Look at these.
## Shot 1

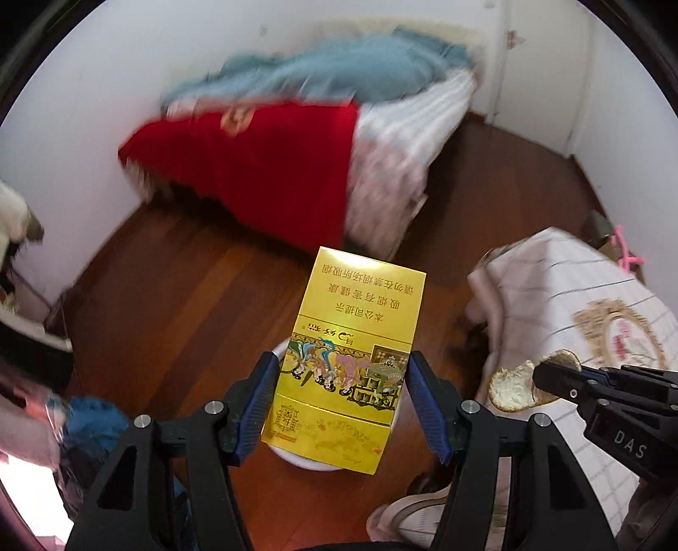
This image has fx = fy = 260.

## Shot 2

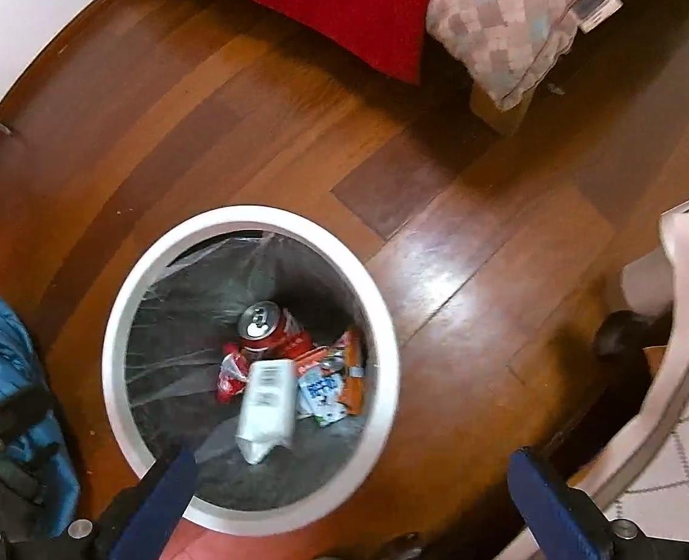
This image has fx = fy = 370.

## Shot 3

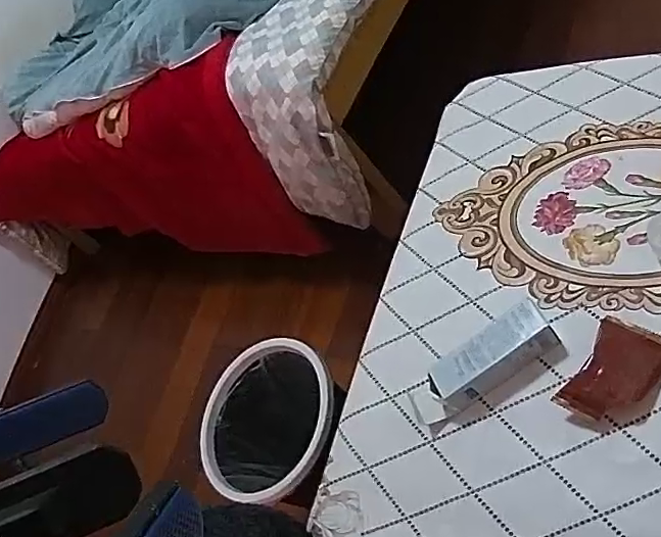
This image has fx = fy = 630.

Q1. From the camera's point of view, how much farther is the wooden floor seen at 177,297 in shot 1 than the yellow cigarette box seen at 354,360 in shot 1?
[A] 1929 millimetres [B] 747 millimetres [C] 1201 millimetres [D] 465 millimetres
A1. B

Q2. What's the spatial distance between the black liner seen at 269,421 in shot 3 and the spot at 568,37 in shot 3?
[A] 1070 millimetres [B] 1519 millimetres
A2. A

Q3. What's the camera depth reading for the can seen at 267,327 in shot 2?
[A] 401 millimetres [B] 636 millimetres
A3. A

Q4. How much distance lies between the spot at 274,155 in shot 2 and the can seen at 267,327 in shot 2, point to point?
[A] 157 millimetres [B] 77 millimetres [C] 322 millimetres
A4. C

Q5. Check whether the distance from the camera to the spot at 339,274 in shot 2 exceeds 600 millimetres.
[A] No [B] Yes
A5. A

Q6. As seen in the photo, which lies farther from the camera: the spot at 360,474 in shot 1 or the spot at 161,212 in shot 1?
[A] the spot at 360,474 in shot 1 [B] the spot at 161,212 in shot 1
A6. B

